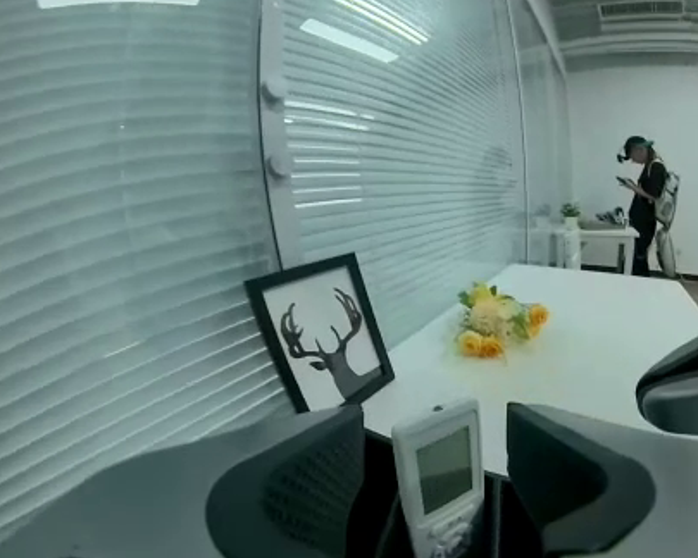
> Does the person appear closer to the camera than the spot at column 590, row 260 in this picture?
Yes
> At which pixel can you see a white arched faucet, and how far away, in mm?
No white arched faucet visible
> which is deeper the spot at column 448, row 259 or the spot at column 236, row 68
spot at column 448, row 259
